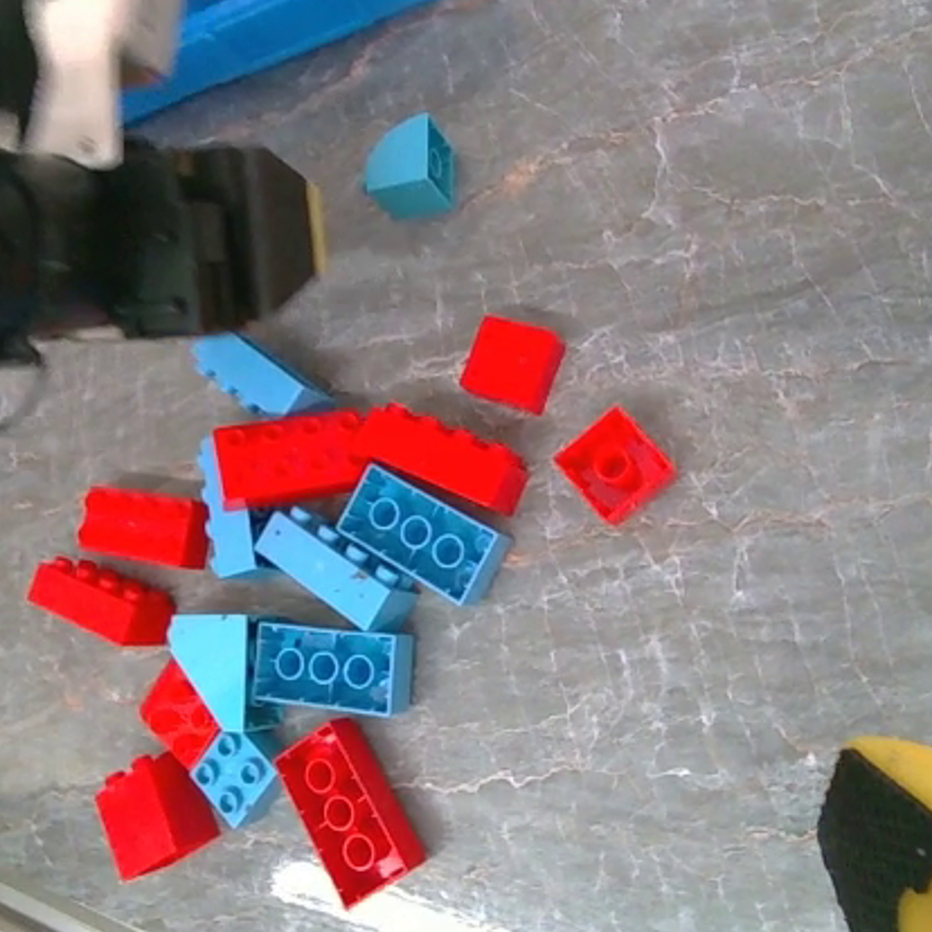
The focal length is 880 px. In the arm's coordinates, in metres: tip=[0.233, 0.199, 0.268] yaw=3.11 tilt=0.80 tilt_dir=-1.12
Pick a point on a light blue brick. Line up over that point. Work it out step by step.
Light blue brick: at (298, 543)
Spot straight below the gripper: (701, 691)
Offset right in the image ≈ -0.150 m
Offset up in the image ≈ 0.059 m
Image right, in the arm's axes = (cos(yaw), sin(yaw)) = (cos(3.11), sin(3.11)) = (-1.000, 0.032)
Image up, in the arm's axes = (-sin(yaw), cos(yaw)) = (-0.032, -1.000)
Move = offset right * image right + offset up * image up = -0.150 * (-1.000, 0.032) + 0.059 * (-0.032, -1.000) = (0.148, -0.064) m
New position = tip + move = (0.233, 0.199) + (0.148, -0.064) = (0.381, 0.135) m
Length of the move = sqrt(0.148^2 + (-0.064)^2) = 0.161 m
Lined up before moving (within 0.02 m)? 0.161 >= 0.02, so no
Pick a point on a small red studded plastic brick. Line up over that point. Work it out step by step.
Small red studded plastic brick: at (613, 462)
Spot straight below the gripper: (701, 691)
Offset right in the image ≈ -0.023 m
Offset up in the image ≈ 0.083 m
Image right, in the arm's axes = (cos(yaw), sin(yaw)) = (cos(3.11), sin(3.11)) = (-1.000, 0.032)
Image up, in the arm's axes = (-sin(yaw), cos(yaw)) = (-0.032, -1.000)
Move = offset right * image right + offset up * image up = -0.023 * (-1.000, 0.032) + 0.083 * (-0.032, -1.000) = (0.020, -0.084) m
New position = tip + move = (0.233, 0.199) + (0.020, -0.084) = (0.253, 0.115) m
Length of the move = sqrt(0.020^2 + (-0.084)^2) = 0.086 m
Lined up before moving (within 0.02 m)? 0.086 >= 0.02, so no
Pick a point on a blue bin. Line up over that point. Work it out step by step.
Blue bin: at (246, 23)
Spot straight below the gripper: (701, 691)
Offset right in the image ≈ -0.172 m
Offset up in the image ≈ 0.302 m
Image right, in the arm's axes = (cos(yaw), sin(yaw)) = (cos(3.11), sin(3.11)) = (-1.000, 0.032)
Image up, in the arm's axes = (-sin(yaw), cos(yaw)) = (-0.032, -1.000)
Move = offset right * image right + offset up * image up = -0.172 * (-1.000, 0.032) + 0.302 * (-0.032, -1.000) = (0.162, -0.308) m
New position = tip + move = (0.233, 0.199) + (0.162, -0.308) = (0.395, -0.109) m
Length of the move = sqrt(0.162^2 + (-0.308)^2) = 0.348 m
Lined up before moving (within 0.02 m)? 0.348 >= 0.02, so no
